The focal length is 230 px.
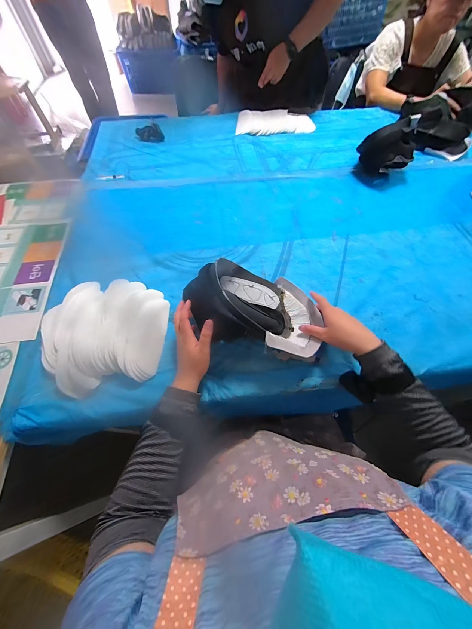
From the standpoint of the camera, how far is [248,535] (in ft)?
0.737

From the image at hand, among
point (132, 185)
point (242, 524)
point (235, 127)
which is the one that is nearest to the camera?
point (242, 524)

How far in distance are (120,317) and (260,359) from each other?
0.306 meters

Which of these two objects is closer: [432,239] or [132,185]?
[432,239]

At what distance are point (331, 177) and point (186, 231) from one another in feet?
1.792

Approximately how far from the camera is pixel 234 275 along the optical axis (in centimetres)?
55.4

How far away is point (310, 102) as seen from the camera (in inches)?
40.46

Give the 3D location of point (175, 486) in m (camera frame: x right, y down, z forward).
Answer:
(-0.098, 0.279, 0.379)

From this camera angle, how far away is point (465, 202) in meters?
0.767

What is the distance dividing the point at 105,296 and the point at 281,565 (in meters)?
0.533

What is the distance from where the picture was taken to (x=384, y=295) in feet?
1.927

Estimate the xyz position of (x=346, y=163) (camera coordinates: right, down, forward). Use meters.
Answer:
(0.408, -0.556, 0.865)

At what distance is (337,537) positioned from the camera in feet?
0.692

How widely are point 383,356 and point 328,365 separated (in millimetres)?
111

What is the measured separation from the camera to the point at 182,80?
1.497 m

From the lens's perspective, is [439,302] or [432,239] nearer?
[439,302]

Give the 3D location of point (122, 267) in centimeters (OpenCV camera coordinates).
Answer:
(-29.9, -12.3, 61.8)

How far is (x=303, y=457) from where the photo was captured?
32.3 cm

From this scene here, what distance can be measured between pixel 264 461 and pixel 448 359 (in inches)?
19.13

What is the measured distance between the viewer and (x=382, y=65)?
1.051m

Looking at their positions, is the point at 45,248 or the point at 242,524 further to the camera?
the point at 45,248

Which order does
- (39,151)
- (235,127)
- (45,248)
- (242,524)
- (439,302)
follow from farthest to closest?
(39,151)
(235,127)
(45,248)
(439,302)
(242,524)

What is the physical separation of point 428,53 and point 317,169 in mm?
871
